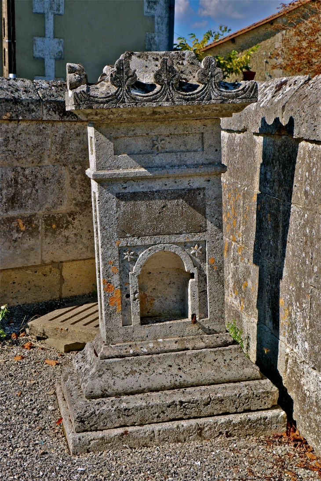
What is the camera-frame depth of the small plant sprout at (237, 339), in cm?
385.2
